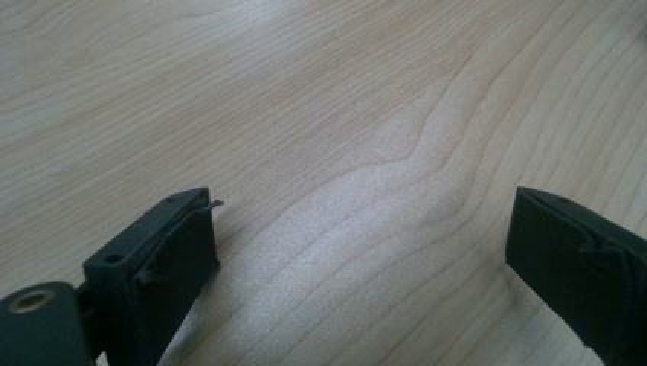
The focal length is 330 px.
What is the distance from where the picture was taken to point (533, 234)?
7.9cm

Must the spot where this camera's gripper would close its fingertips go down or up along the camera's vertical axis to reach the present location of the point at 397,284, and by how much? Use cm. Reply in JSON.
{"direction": "down", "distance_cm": 2.3}

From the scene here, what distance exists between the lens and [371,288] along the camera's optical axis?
0.318ft

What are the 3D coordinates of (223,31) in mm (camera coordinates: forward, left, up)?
(139, 43, 64)

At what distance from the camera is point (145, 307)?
0.198ft

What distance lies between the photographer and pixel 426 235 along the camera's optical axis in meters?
0.105

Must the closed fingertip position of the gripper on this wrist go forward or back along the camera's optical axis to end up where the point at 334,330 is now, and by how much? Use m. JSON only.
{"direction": "back", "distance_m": 0.022}

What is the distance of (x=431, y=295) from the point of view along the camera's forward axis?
97mm

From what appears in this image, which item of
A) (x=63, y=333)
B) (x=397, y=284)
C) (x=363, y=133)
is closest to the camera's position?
(x=63, y=333)

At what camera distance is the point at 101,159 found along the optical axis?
111 millimetres

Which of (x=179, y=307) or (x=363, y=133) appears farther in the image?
(x=363, y=133)

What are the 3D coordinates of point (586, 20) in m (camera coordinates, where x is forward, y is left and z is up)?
(0.153, -0.122, 0.076)

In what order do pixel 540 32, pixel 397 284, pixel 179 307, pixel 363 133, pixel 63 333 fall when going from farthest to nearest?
pixel 540 32 > pixel 363 133 > pixel 397 284 > pixel 179 307 > pixel 63 333

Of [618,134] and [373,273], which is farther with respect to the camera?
[618,134]

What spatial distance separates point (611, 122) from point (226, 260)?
0.151 m

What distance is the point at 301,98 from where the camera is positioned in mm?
126

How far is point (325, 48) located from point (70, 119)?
0.099 metres

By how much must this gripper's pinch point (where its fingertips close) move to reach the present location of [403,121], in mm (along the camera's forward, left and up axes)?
(10, -20, 30)

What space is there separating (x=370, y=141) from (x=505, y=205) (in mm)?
50

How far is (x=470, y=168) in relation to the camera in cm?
11.6

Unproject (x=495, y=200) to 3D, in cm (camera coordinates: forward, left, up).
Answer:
(11.1, -5.7, -0.6)

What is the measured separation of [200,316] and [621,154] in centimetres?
15.5

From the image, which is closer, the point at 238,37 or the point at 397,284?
the point at 397,284

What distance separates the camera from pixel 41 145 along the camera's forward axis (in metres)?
0.113

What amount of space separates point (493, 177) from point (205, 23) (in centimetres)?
13.1

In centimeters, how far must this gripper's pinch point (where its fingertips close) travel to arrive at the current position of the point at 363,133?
2.7

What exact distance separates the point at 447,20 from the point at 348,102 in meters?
0.067
